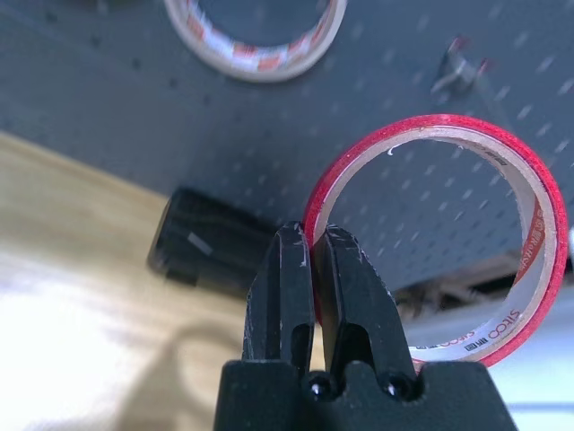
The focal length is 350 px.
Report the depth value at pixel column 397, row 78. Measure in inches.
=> 8.7
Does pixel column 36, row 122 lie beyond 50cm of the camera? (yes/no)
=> no
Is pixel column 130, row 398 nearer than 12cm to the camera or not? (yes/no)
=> no
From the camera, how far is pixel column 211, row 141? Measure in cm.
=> 28.4
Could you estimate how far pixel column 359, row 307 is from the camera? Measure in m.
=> 0.087
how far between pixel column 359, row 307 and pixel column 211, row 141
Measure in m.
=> 0.226
